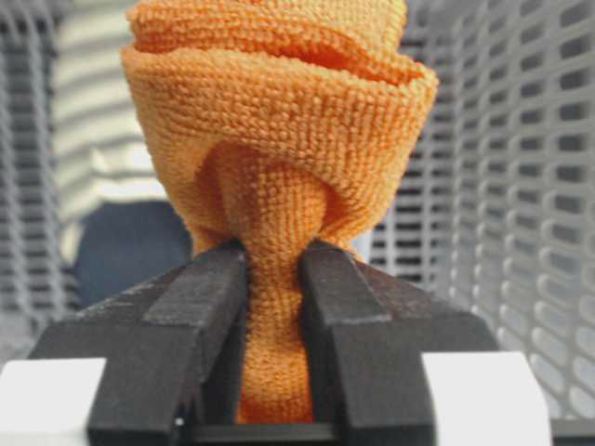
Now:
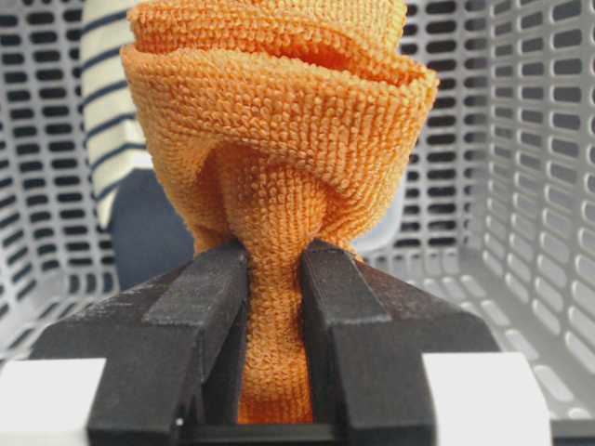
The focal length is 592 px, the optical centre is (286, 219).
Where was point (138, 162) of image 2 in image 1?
[105, 191]
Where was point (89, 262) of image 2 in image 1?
[51, 306]
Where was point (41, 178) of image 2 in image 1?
[6, 216]
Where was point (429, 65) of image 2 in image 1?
hidden
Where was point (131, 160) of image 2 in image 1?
[98, 189]
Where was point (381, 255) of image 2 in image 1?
hidden
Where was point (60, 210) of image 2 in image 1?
[25, 250]
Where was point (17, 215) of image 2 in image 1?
out of view
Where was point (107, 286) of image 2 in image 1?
hidden
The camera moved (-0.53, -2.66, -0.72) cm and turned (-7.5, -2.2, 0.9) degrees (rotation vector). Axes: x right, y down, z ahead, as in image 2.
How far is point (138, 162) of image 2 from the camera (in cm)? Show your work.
Same point in image 1: (105, 191)
Lens distortion: small
With the camera's turn undone = (105, 191) rotated by (7.5, 2.2, -0.9) degrees = (126, 116)
Shift in y = 116 - 162 = -46 px
Pixels from centre = 116 - 219 = -103 px
Depth = (focal length * move down - pixels from centre * move ahead) / shift = (592 * (-2.66) - (-103) * (-0.72)) / (-46) = (-1574.72 - 74.16) / (-46) = -1648.88 / (-46) = 35.8 cm
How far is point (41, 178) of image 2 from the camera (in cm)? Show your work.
Same point in image 1: (6, 216)
Lens distortion: small
With the camera's turn undone = (6, 216) rotated by (7.5, 2.2, -0.9) degrees = (30, 143)
Shift in y = 143 - 178 = -35 px
Pixels from centre = 143 - 219 = -76 px
Depth = (focal length * move down - pixels from centre * move ahead) / shift = (592 * (-2.66) - (-76) * (-0.72)) / (-35) = (-1574.72 - 54.72) / (-35) = -1629.44 / (-35) = 46.6 cm
